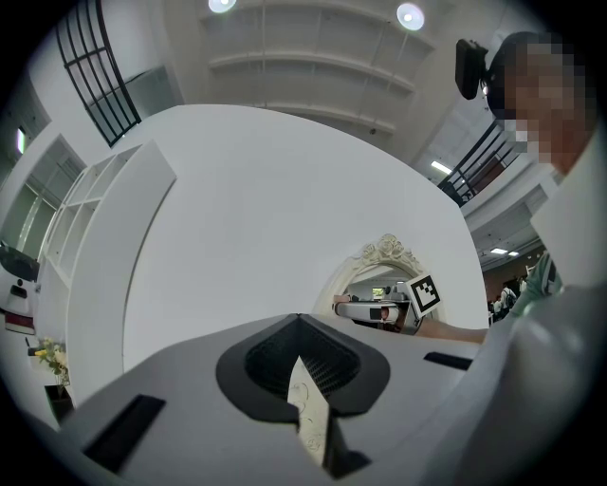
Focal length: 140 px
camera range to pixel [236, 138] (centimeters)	74.0
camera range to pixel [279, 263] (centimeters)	45.0
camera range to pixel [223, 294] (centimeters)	39.5
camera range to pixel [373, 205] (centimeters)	58.6
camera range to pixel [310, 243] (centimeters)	48.6
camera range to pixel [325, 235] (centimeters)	50.3
